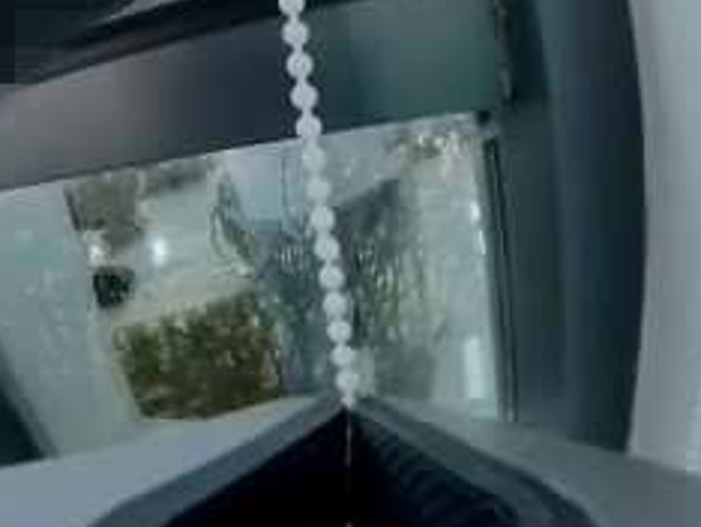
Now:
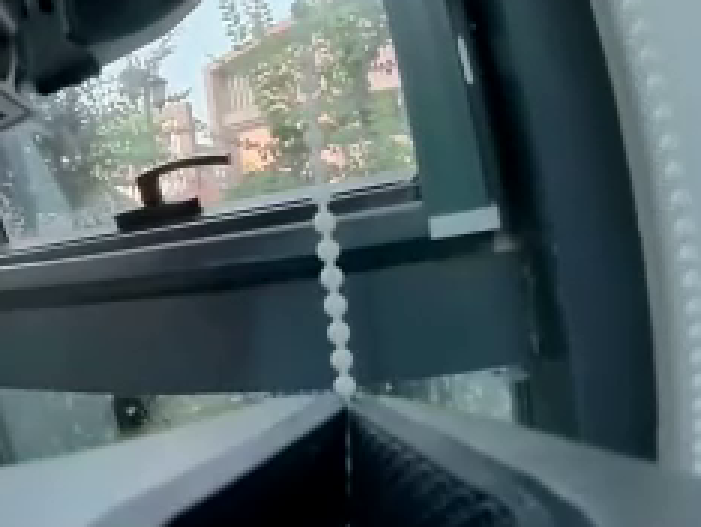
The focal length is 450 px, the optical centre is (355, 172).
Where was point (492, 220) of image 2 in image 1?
out of view
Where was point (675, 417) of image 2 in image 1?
[664, 116]
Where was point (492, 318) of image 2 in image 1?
[462, 58]
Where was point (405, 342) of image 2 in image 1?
[371, 88]
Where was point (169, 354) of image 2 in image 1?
[123, 126]
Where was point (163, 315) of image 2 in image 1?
[116, 83]
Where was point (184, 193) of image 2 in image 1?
hidden
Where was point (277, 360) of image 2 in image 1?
[238, 120]
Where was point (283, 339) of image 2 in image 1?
[241, 91]
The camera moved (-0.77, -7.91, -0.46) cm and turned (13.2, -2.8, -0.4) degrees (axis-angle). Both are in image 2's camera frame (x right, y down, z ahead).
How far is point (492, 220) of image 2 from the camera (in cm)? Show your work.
Match in image 1: out of view, so can't triangulate
Estimated depth ≈ 19.9 cm
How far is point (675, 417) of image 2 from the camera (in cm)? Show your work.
Match in image 1: (664, 116)
Lens distortion: too large to triangulate
Estimated depth ≈ 13.6 cm
